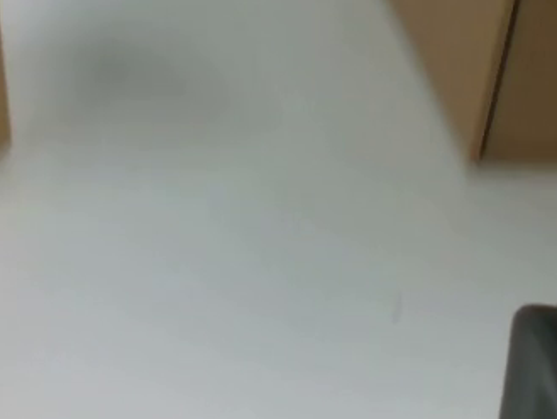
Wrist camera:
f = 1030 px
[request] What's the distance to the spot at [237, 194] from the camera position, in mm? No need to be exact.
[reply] about 462 millimeters
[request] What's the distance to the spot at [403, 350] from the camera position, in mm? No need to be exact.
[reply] about 383 millimeters
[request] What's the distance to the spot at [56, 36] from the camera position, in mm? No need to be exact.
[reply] about 588 millimeters
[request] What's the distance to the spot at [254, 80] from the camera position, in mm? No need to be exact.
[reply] about 559 millimeters
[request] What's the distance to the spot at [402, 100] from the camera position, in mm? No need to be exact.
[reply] about 550 millimeters
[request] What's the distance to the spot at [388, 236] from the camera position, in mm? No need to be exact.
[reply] about 444 millimeters
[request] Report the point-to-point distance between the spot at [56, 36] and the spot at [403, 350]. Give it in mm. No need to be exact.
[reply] about 309 millimeters
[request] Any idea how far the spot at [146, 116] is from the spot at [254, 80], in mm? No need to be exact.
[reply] about 73 millimeters
